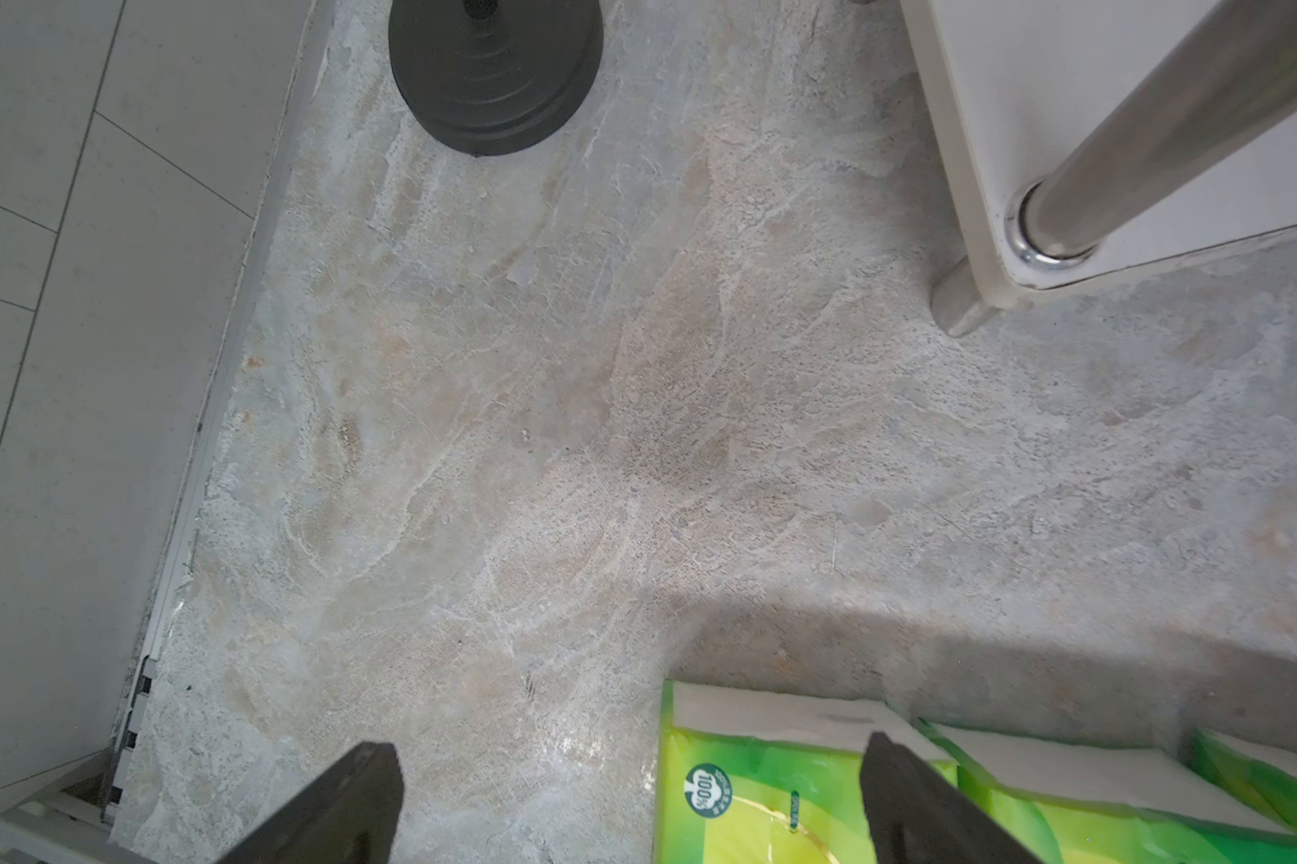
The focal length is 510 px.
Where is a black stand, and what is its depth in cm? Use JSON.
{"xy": [495, 64], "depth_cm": 24.8}
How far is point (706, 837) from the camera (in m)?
0.165
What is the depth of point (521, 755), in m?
0.240
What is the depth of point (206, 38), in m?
0.274
